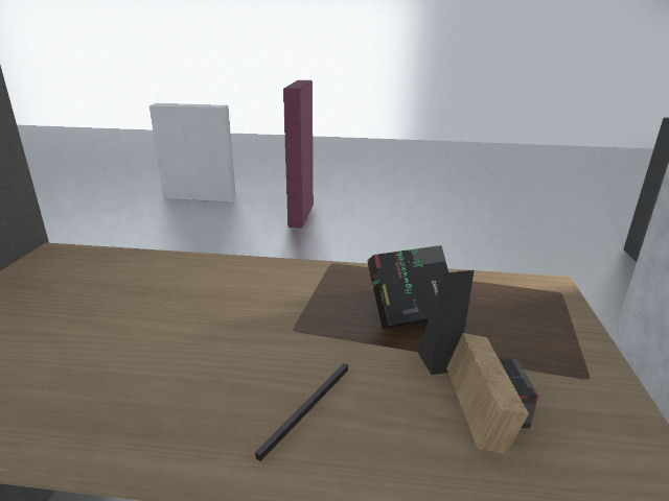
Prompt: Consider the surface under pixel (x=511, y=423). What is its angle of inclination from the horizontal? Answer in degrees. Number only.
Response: 90

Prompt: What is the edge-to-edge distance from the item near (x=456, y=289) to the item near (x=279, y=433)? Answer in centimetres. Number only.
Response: 12.9

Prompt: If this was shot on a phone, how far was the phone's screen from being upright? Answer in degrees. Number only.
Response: 26

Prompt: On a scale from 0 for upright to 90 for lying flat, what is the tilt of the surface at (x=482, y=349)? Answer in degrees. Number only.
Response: 76

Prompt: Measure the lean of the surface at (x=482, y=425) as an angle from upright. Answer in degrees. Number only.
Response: 14

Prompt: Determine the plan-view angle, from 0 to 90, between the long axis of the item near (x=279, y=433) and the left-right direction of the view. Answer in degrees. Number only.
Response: 57

